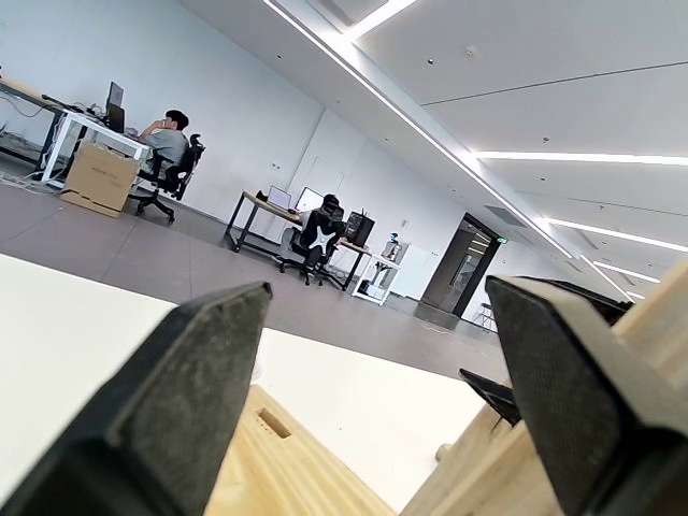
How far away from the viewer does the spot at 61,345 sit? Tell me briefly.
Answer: Relative to the camera, the spot at 61,345 sits at a depth of 28.7 centimetres.
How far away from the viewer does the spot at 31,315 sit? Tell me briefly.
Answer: Relative to the camera, the spot at 31,315 sits at a depth of 30.1 centimetres.
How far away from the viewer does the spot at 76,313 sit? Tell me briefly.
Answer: Relative to the camera, the spot at 76,313 sits at a depth of 34.0 centimetres.
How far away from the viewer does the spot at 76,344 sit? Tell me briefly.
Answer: Relative to the camera, the spot at 76,344 sits at a depth of 29.8 centimetres.
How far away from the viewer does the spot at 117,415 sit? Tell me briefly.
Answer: Relative to the camera, the spot at 117,415 sits at a depth of 4.4 centimetres.
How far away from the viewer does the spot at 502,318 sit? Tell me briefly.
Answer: Relative to the camera, the spot at 502,318 sits at a depth of 8.7 centimetres.
